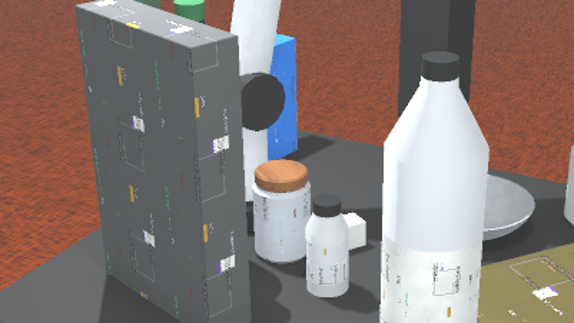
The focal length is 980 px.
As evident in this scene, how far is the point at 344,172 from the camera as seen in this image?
4.362ft

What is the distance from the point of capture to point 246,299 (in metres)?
0.988

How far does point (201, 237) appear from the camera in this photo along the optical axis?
0.927m

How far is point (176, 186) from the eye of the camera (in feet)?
3.060

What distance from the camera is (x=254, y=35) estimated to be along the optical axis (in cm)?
110.3

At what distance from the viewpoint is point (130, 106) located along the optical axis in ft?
3.125

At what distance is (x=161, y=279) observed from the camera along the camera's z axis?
1010 mm

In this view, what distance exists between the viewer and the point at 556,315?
37.93 inches

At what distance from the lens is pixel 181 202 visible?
0.935 meters
